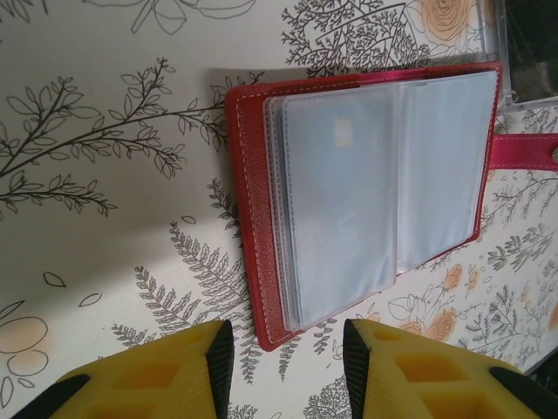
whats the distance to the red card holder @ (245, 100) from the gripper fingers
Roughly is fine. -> 7 cm
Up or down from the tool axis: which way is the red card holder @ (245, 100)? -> up
